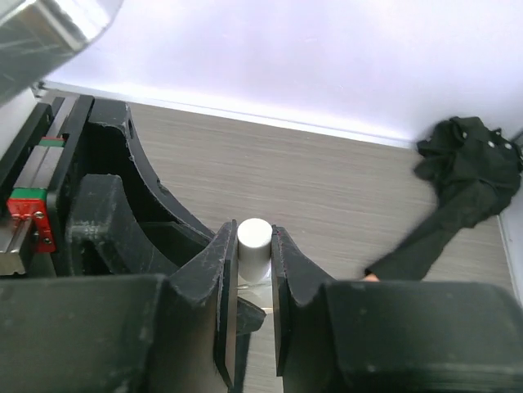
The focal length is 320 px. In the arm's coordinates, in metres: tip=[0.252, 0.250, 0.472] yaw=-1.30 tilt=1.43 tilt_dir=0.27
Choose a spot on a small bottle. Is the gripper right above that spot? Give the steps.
Small bottle: pixel (255, 231)
Spot straight below the gripper: (256, 234)
Gap right in the image ~ -0.001 m
Gap up in the image ~ -0.002 m
Image right, in the arm's axes = (cos(yaw), sin(yaw)) = (cos(-1.30), sin(-1.30)) = (0.267, -0.964)
Image up, in the arm's axes = (-sin(yaw), cos(yaw)) = (0.964, 0.267)
Move = gap right * image right + gap up * image up = -0.001 * (0.267, -0.964) + (-0.002) * (0.964, 0.267) = (-0.002, 0.000) m
New position = tip + move = (0.252, 0.250) + (-0.002, 0.000) = (0.250, 0.250) m
Distance to move = sqrt((-0.002)**2 + 0.000**2) = 0.002 m
Lined up (within 0.02 m)? 0.002 < 0.02, so yes
